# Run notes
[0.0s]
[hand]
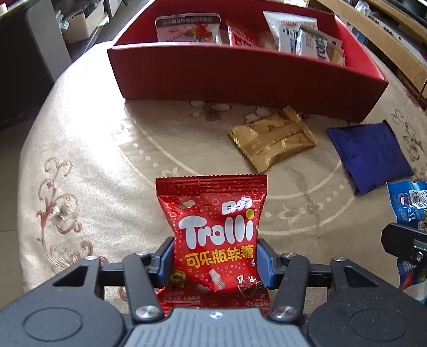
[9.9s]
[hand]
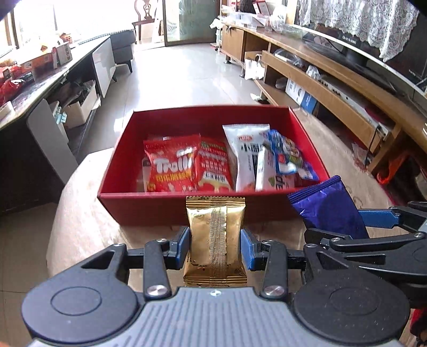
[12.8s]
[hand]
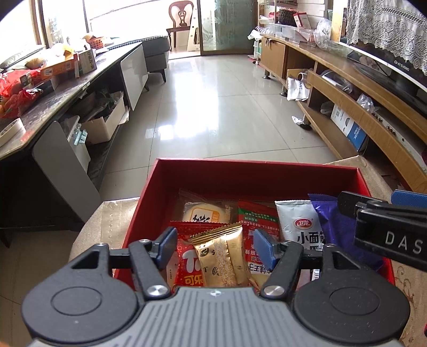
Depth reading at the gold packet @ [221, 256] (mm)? 169 mm, roughly.
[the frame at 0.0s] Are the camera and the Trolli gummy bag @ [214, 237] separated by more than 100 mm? Yes.
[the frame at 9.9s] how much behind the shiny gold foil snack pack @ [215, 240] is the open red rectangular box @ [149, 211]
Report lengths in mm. Approximately 73 mm.
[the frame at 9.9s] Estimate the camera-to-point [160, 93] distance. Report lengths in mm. Estimated at 1066 mm.
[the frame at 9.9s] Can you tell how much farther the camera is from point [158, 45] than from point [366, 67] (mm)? 1483 mm, approximately.
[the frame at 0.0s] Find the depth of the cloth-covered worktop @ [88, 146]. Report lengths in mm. The depth is 205 mm.
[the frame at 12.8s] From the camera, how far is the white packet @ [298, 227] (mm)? 185 mm.
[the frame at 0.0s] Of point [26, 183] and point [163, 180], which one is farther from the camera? Looks like point [26, 183].
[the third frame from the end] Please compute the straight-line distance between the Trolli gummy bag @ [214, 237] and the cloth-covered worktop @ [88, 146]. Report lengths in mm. It's about 156 mm.
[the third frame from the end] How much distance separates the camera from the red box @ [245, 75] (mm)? Roughly 201 mm.
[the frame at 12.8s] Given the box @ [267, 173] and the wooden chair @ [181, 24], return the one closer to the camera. Going with the box.
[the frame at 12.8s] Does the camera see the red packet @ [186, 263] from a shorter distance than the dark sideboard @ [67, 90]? Yes.
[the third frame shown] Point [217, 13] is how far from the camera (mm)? I'd estimate 1746 mm.
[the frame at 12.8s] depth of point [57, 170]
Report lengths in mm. Around 307 mm.
